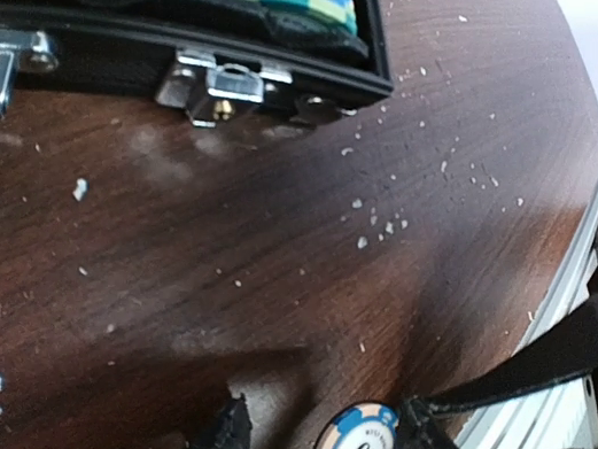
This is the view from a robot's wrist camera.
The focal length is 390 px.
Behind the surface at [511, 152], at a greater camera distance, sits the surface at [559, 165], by 53 mm.
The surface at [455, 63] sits 182 mm from the camera.
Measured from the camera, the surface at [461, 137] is 174 mm away.
